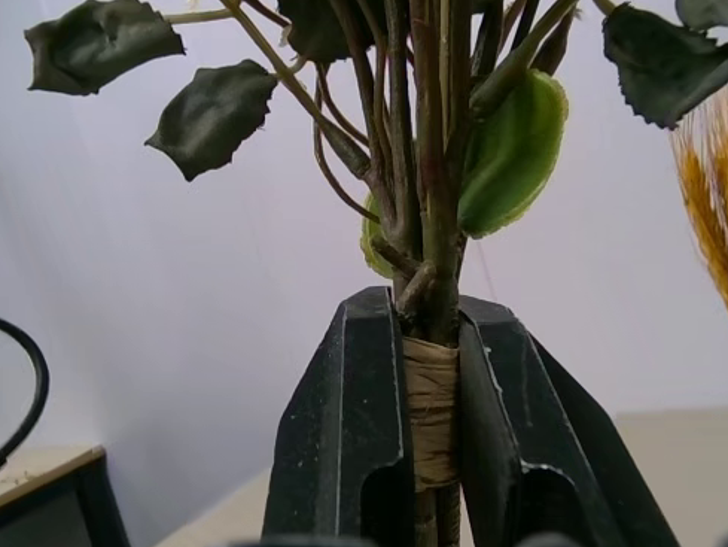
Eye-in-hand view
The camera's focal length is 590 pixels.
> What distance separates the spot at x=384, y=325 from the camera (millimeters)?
That's 81 mm.
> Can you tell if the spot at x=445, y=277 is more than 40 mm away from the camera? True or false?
true
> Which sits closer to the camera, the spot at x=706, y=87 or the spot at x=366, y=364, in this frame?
The spot at x=366, y=364 is closer to the camera.
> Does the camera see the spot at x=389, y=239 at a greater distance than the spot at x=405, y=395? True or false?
true
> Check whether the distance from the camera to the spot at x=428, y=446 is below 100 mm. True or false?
true
